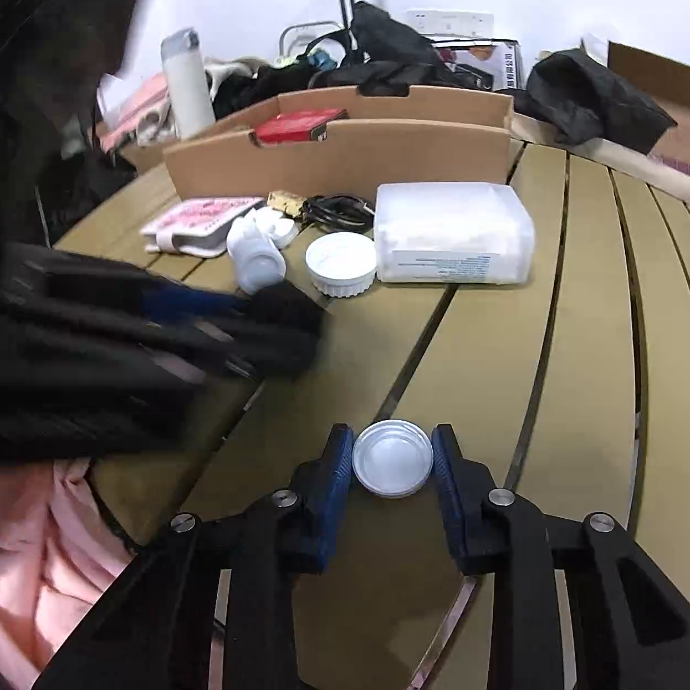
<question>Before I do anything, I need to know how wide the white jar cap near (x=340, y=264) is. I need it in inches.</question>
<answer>It measures about 1.5 inches.</answer>
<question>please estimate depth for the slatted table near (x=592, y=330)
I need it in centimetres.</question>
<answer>Its depth is about 16.5 centimetres.</answer>
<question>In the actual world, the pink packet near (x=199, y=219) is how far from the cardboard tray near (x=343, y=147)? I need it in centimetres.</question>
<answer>Looks like 12.5 centimetres.</answer>
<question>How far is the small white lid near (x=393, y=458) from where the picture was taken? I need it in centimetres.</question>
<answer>12.2 centimetres or so.</answer>
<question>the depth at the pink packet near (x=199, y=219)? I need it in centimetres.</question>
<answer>Its depth is about 22.4 centimetres.</answer>
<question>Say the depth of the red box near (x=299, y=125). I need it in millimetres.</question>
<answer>I'd estimate 313 millimetres.</answer>
